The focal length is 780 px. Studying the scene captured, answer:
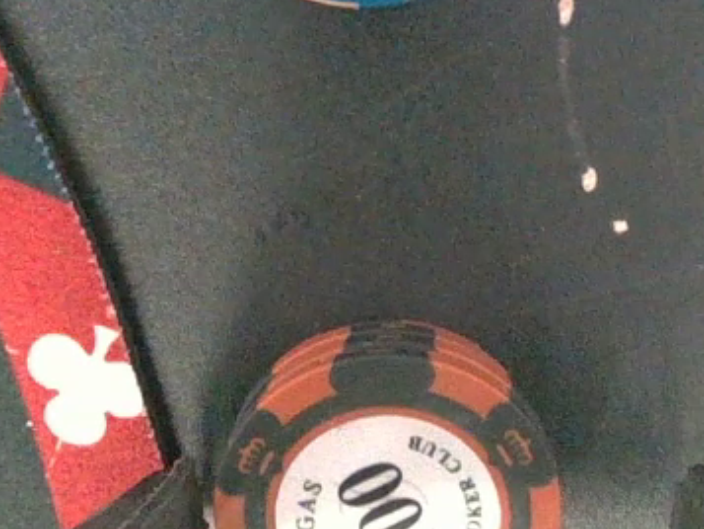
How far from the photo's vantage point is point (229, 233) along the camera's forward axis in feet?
0.311

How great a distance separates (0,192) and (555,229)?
0.066 m

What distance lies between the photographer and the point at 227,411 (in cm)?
10.1

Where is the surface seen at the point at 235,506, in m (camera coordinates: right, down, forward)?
(-0.013, 0.028, 0.090)

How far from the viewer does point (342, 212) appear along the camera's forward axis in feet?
0.306

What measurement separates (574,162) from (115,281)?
0.058 m

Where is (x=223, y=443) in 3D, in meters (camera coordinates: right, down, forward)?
(-0.016, 0.023, 0.102)

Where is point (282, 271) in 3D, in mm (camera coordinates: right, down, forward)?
(-8, 1, 96)

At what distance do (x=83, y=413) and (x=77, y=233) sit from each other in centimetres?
2.3

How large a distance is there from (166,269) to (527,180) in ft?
0.148

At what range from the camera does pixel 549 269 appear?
94 millimetres

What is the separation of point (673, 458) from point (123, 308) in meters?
0.073

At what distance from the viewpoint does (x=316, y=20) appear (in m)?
0.088

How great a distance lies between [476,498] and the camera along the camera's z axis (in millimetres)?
88

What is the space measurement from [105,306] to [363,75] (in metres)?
0.042

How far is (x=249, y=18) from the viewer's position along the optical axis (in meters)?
0.088

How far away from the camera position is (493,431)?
0.087 metres

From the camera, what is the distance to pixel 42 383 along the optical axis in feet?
0.327
